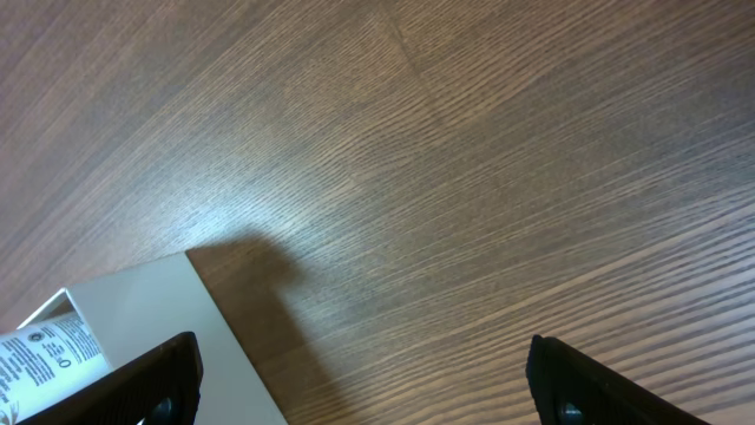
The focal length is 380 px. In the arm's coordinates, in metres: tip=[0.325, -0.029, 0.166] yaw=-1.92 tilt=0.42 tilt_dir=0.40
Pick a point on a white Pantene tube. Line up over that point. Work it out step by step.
White Pantene tube: pixel (53, 361)
Where the gripper would land: (449, 231)
Error right in the picture ≈ -0.233 m
Error up in the picture ≈ -0.079 m
Picture right, in the arm's axes = (cos(yaw), sin(yaw)) = (cos(-1.92), sin(-1.92)) = (-0.342, -0.940)
Picture up, in the arm's axes = (-sin(yaw), cos(yaw)) = (0.940, -0.342)
Move = error right · picture right + error up · picture up = -0.233 · (-0.342, -0.940) + (-0.079) · (0.940, -0.342) = (0.005, 0.246) m
Goal = tip + move = (0.325, -0.029) + (0.005, 0.246) = (0.330, 0.217) m
Length of the move = √(0.005² + 0.246²) = 0.246 m
Already lined up (within 0.02 m)? 0.246 ≥ 0.02, so no
